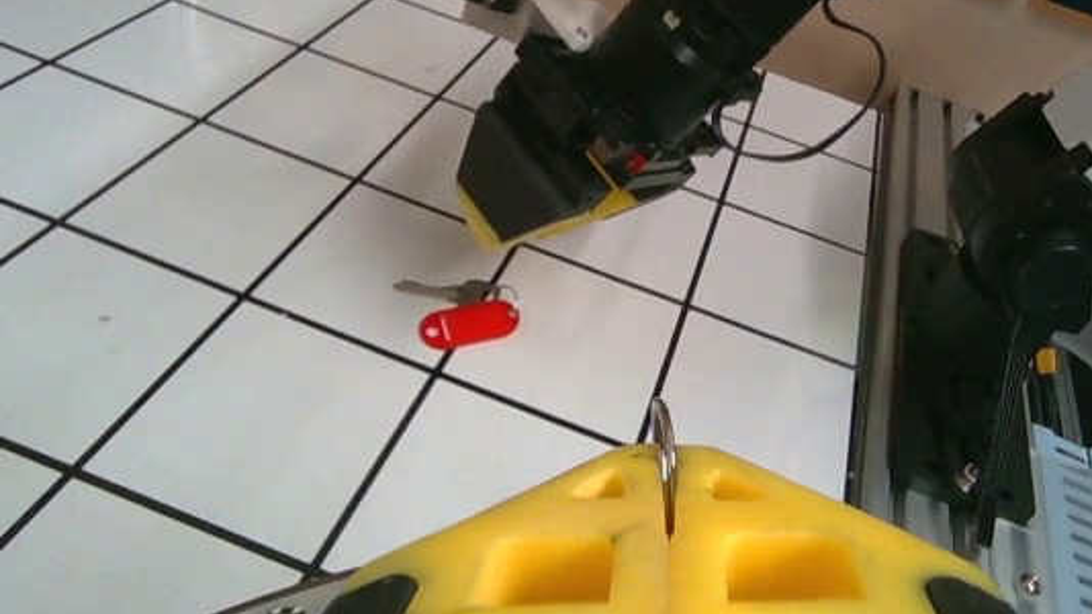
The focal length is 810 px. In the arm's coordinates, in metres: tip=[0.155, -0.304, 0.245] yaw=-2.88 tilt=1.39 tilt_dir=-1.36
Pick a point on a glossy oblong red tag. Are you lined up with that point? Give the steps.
Glossy oblong red tag: pixel (479, 322)
Where the gripper would land if lowered vertically: below the picture
Offset right in the picture ≈ -0.035 m
Offset up in the picture ≈ 0.225 m
Picture right, in the arm's axes = (cos(yaw), sin(yaw)) = (cos(-2.88), sin(-2.88)) = (-0.966, -0.259)
Picture up, in the arm's axes = (-sin(yaw), cos(yaw)) = (0.259, -0.966)
Move = offset right · picture right + offset up · picture up = -0.035 · (-0.966, -0.259) + 0.225 · (0.259, -0.966) = (0.092, -0.208) m
Target = tip + move = (0.155, -0.304) + (0.092, -0.208) = (0.247, -0.512) m
Distance to move = √(0.092² + (-0.208)²) = 0.227 m
Lined up (within 0.02 m)? 0.227 ≥ 0.02, so no
